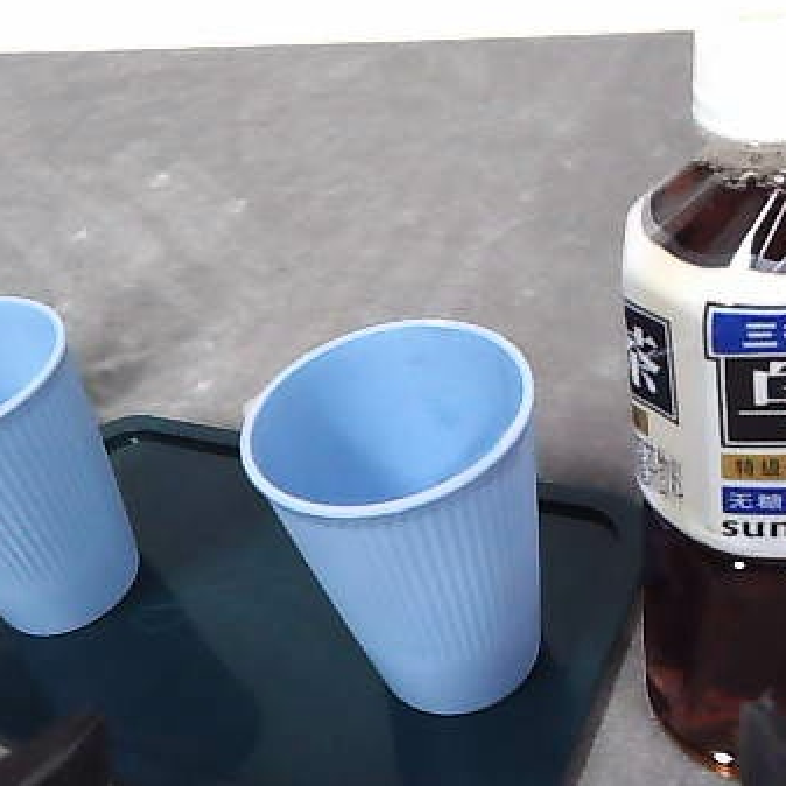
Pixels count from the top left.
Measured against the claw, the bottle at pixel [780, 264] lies right.
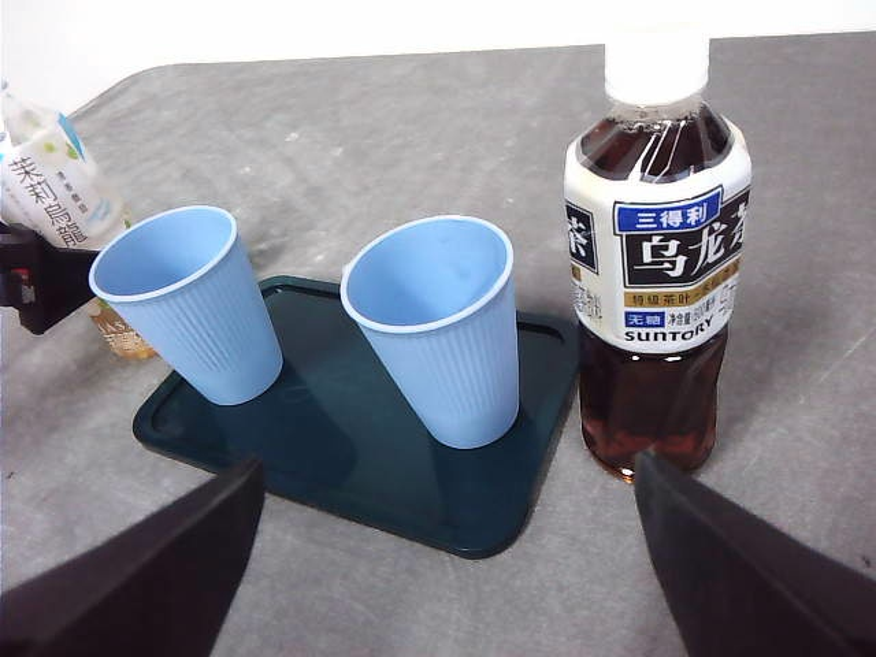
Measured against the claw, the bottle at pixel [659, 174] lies right.
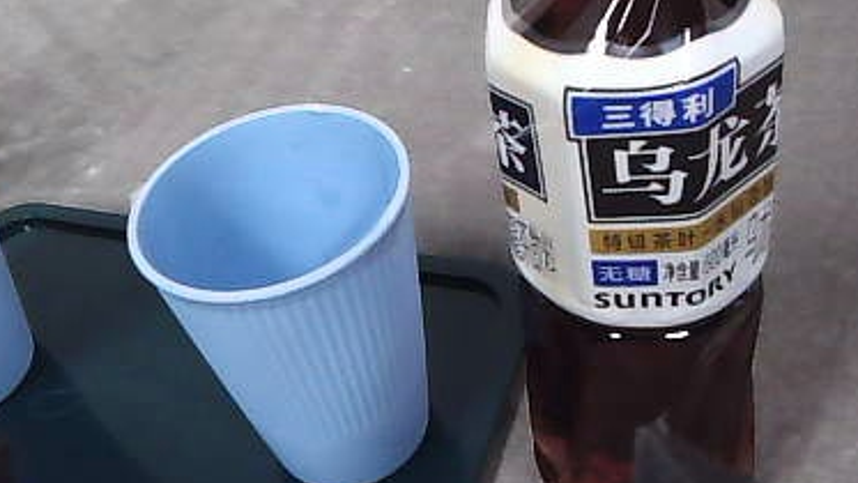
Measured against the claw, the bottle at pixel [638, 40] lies right.
